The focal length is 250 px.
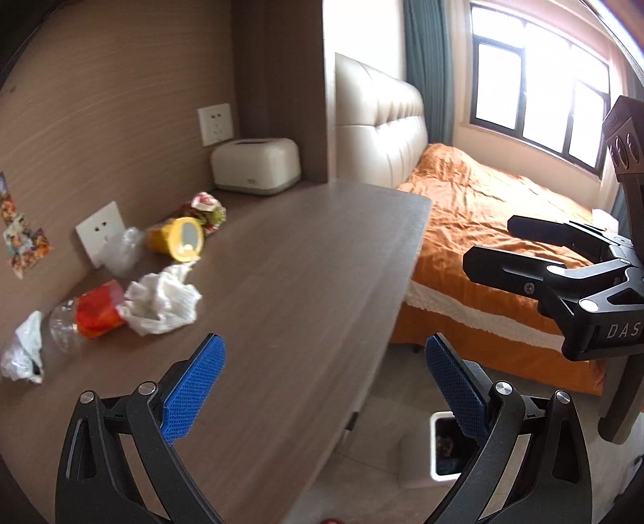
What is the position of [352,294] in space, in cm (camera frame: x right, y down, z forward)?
(2.9, 2.4, 24.0)

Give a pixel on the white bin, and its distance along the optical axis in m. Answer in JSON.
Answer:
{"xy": [441, 452], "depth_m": 0.597}

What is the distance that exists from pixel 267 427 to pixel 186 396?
0.313 ft

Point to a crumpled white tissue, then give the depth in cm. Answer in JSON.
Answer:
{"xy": [161, 300], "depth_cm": 19.9}

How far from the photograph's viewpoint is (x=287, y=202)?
408 millimetres

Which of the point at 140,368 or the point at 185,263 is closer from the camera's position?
the point at 140,368

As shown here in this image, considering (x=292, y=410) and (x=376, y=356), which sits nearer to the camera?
(x=292, y=410)

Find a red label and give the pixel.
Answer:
(95, 317)

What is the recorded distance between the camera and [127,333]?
0.643 feet

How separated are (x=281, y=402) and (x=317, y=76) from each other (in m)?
0.477

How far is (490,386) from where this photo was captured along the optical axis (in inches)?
2.56

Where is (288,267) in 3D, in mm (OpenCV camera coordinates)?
(-38, -3, 275)

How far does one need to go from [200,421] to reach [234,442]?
0.102ft

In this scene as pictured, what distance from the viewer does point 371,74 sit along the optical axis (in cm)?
66.7

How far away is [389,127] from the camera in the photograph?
0.897 meters

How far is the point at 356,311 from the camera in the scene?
224 millimetres

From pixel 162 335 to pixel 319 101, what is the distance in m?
0.435

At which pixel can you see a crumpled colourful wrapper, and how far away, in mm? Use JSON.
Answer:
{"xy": [205, 210], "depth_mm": 294}

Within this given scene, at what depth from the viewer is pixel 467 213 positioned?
94.4 centimetres

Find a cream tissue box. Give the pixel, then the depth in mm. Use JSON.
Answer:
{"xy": [256, 165], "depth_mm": 395}

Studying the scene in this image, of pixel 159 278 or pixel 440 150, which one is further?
pixel 440 150

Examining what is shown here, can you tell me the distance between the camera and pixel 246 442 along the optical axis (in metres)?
0.132
